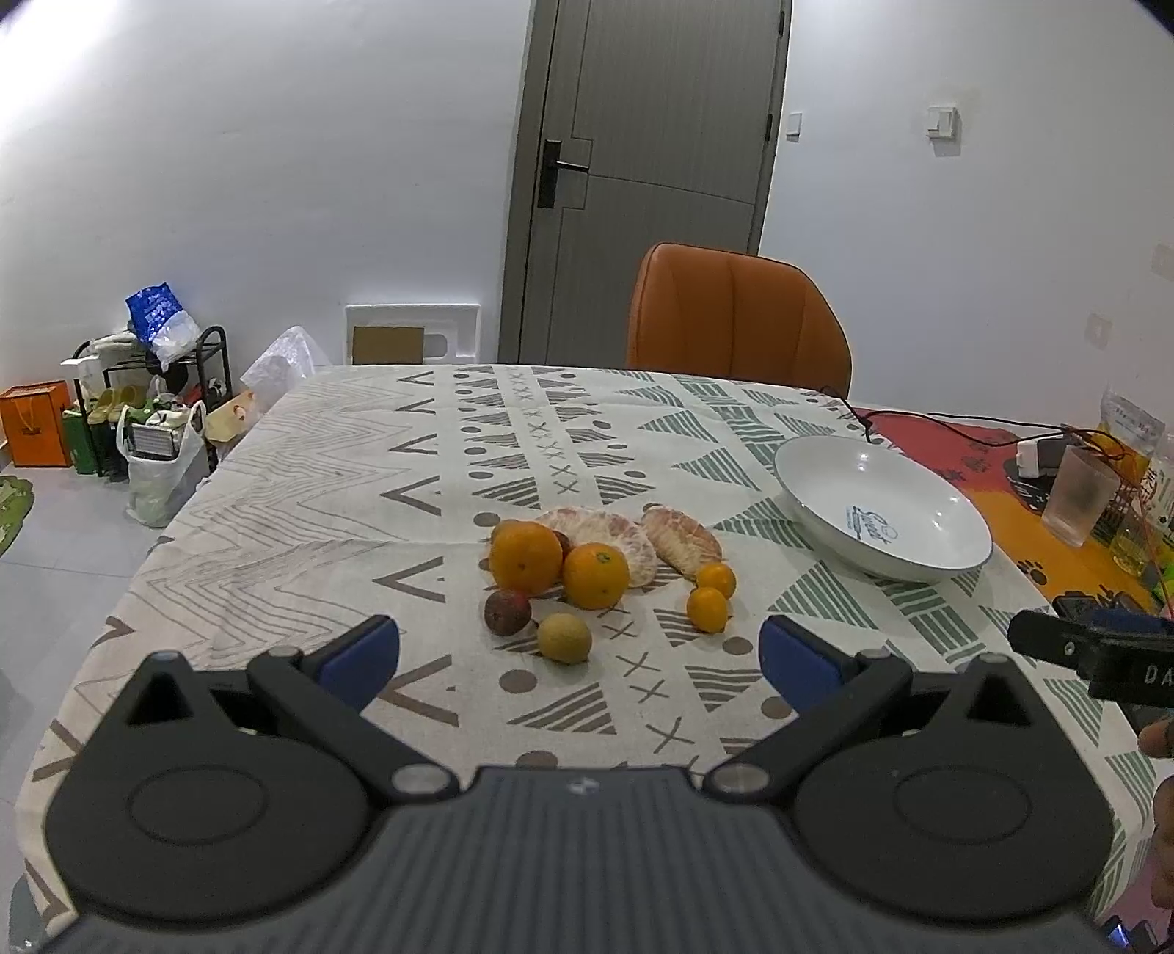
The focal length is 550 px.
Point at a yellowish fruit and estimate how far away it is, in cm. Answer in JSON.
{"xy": [564, 637], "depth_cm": 27.0}
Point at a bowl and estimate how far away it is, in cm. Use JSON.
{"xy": [866, 501], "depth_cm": 45.9}
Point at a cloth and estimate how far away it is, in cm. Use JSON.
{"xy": [365, 494], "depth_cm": 37.7}
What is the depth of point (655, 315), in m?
0.856
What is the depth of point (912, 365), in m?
1.138
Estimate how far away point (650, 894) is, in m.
0.042
